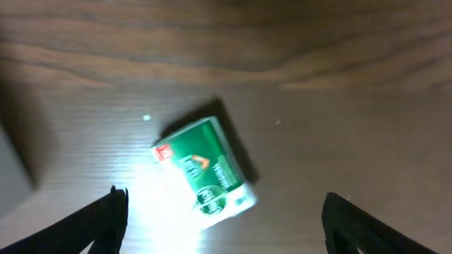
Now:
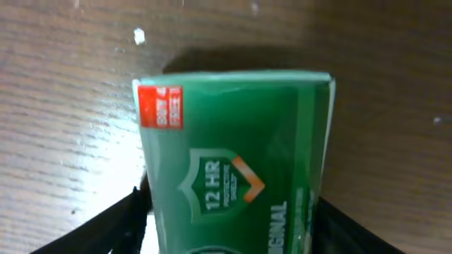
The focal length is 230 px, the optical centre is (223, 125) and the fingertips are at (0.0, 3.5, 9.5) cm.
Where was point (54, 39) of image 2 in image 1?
[111, 127]
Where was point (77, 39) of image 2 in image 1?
[121, 125]
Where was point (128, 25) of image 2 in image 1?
[141, 114]
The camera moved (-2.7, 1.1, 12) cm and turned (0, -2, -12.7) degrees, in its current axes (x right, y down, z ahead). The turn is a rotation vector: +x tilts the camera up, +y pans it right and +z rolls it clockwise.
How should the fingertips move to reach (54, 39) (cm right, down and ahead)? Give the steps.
In image 1: (111, 127)
Lens distortion: small
Corrected for the turn = (111, 127) rotated by (0, 2, 12.7) degrees = (123, 104)
Shift in x = 123 - 54 = 69 px
Pixels from centre = 123 - 223 = -100 px
Depth = (focal length · move right - pixels from centre · move ahead) / shift = (230 · (-2.7) - (-100) · 12) / 69 = (-621 - (-1200)) / 69 = 579 / 69 = 8.4 cm
Right of the camera = (x - centre x) · depth / focal length = (54 - 223) · 8.4 / 230 = -6.2 cm
Down from the camera = (y - centre y) · depth / focal length = (39 - 125) · 8.4 / 230 = -3.1 cm
From the fingertips = (right, down, depth) - fingertips = (-6.2, -3.1, 8.4) - (0.0, 3.5, 9.5) = (-6.2, -6.6, -1.1) cm
Would closing now pinch that exact spot? no
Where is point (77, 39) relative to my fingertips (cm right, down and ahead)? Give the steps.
In image 1: (121, 125)
Lens distortion: small
Corrected for the turn = (121, 125) rotated by (0, 2, 12.7) degrees = (133, 104)
Shift in y = 104 - 39 = 65 px
Pixels from centre = 104 - 125 = -21 px
Depth = (focal length · move down - pixels from centre · move ahead) / shift = (230 · 1.1 - (-21) · 12) / 65 = (253 - (-252)) / 65 = 505 / 65 = 7.8 cm
Right of the camera = (x - centre x) · depth / focal length = (77 - 223) · 7.8 / 230 = -5.0 cm
Down from the camera = (y - centre y) · depth / focal length = (39 - 125) · 7.8 / 230 = -2.9 cm
From the fingertips = (right, down, depth) - fingertips = (-5.0, -2.9, 7.8) - (0.0, 3.5, 9.5) = (-5.0, -6.4, -1.7) cm
Would closing now pinch that exact spot? no
